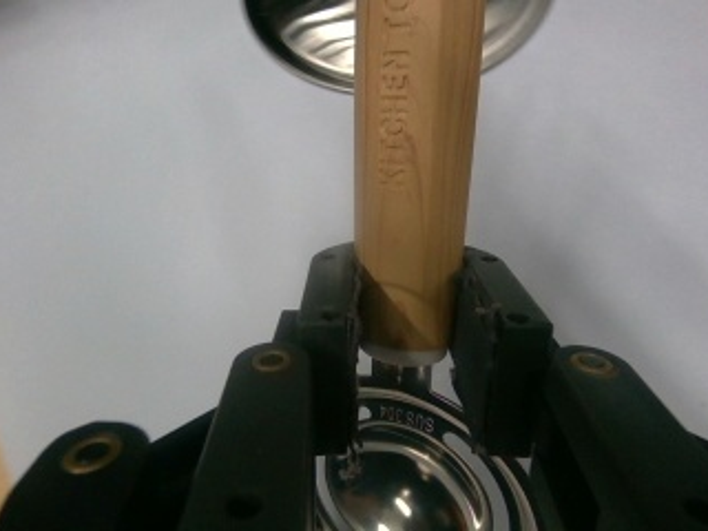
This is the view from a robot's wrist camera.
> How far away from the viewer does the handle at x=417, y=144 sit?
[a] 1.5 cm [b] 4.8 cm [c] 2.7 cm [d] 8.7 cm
[d] 8.7 cm
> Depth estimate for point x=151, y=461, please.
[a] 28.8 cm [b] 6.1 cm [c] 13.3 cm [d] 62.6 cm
[b] 6.1 cm
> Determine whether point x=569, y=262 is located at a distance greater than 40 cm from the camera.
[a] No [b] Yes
[a] No
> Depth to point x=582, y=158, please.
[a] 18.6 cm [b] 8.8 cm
[a] 18.6 cm
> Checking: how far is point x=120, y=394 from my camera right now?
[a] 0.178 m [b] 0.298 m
[a] 0.178 m
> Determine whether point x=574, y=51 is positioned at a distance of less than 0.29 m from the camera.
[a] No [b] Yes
[b] Yes
